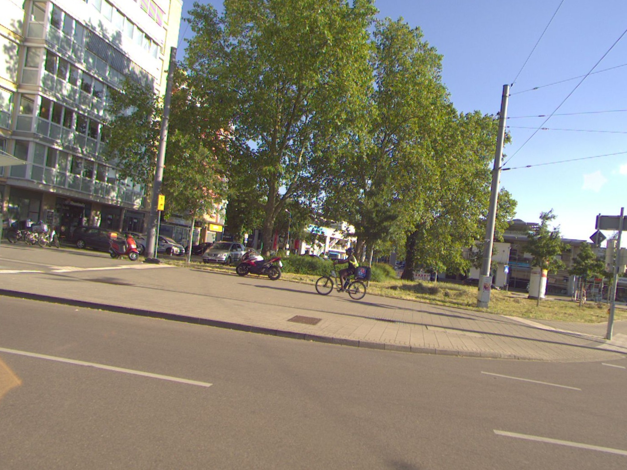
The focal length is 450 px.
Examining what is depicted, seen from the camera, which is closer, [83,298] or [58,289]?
[83,298]

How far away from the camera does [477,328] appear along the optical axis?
13.0 m

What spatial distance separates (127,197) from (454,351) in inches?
1358

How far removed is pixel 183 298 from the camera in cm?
1180

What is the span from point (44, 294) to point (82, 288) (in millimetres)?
1757

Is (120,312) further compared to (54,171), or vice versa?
(54,171)

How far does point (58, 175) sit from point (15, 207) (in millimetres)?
3039

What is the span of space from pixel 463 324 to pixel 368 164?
1947cm

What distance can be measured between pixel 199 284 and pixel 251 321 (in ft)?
22.6

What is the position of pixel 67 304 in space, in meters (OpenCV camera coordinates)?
(-4.66, 1.29, 9.05)

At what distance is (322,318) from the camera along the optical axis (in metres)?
10.8

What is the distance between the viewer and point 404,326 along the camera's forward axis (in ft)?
37.3

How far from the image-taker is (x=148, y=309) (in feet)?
29.7

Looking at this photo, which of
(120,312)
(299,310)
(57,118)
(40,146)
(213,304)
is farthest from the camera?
(57,118)

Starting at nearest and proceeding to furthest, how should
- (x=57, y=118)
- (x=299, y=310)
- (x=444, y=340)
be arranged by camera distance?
(x=444, y=340)
(x=299, y=310)
(x=57, y=118)

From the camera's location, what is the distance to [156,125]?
27601mm

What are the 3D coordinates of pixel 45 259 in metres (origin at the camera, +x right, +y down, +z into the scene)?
(-9.85, 0.92, 17.73)

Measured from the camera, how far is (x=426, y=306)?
1737 cm

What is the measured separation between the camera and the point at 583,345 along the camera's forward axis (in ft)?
40.3

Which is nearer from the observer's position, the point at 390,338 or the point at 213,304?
the point at 390,338

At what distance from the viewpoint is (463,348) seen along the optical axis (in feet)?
29.3

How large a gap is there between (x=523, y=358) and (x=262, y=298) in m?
7.90

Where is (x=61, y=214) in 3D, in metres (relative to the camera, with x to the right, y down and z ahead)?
(-17.32, -1.32, 33.18)
